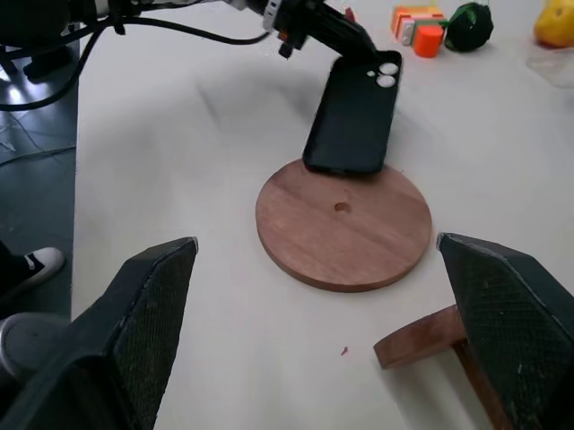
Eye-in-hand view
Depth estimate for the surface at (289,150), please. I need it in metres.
0.347 m.
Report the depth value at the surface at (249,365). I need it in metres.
0.217 m.
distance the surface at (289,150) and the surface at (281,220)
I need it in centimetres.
9.6 cm.
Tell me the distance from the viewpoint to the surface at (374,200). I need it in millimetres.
293 mm.
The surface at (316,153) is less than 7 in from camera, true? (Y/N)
N.
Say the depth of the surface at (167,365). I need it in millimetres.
78 mm.
